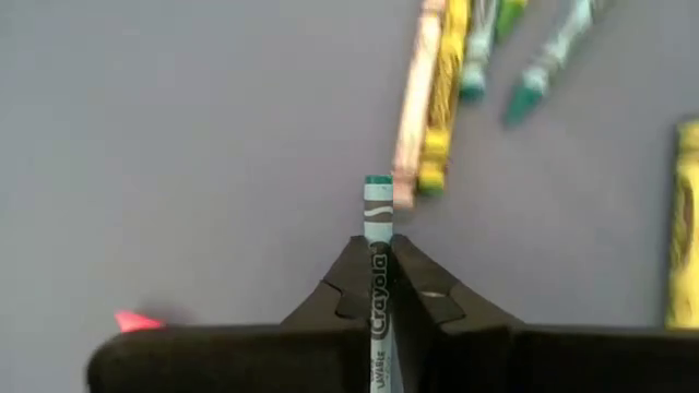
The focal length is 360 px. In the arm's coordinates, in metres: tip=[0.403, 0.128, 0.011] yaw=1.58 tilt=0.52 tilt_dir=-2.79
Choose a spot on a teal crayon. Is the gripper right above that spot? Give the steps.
Teal crayon: pixel (379, 207)
Going straight down, the gripper lands at: (387, 253)
Offset right in the picture ≈ 0.000 m
Offset up in the picture ≈ 0.013 m
Picture right, in the arm's axes = (cos(yaw), sin(yaw)) = (cos(1.58), sin(1.58)) = (-0.009, 1.000)
Picture up, in the arm's axes = (-sin(yaw), cos(yaw)) = (-1.000, -0.009)
Move = offset right × picture right + offset up × picture up = 0.000 × (-0.009, 1.000) + 0.013 × (-1.000, -0.009) = (-0.013, 0.000) m
Goal = tip + move = (0.403, 0.128) + (-0.013, 0.000) = (0.390, 0.128) m
Distance to move = √((-0.013)² + 0.000²) = 0.013 m
Lined up (within 0.02 m)? 0.013 < 0.02, so yes
